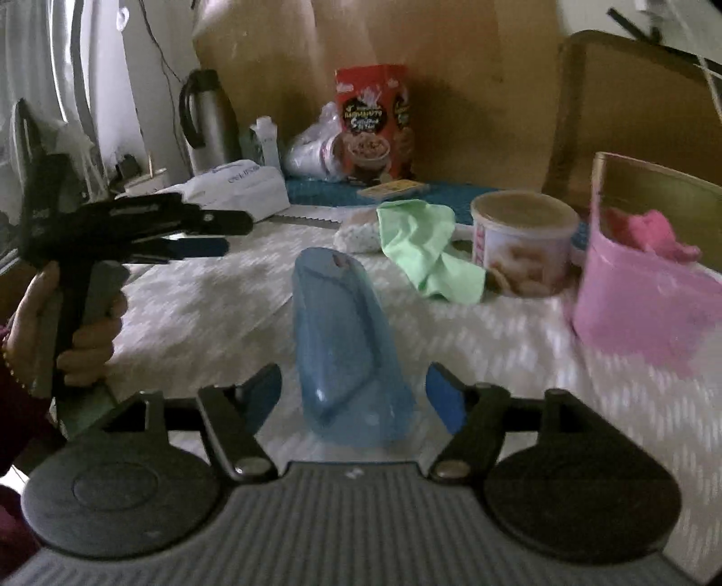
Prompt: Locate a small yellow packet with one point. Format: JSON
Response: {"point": [396, 189]}

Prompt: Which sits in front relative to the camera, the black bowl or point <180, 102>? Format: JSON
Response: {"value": null}

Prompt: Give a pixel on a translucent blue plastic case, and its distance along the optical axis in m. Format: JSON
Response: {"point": [346, 341], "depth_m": 0.143}

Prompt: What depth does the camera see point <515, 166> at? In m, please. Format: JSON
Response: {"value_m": 0.443}

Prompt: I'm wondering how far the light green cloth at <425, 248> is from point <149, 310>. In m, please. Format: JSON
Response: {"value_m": 0.252}

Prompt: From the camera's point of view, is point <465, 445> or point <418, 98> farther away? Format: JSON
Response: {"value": "point <418, 98>"}

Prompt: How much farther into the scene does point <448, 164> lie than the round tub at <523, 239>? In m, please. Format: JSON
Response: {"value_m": 0.305}

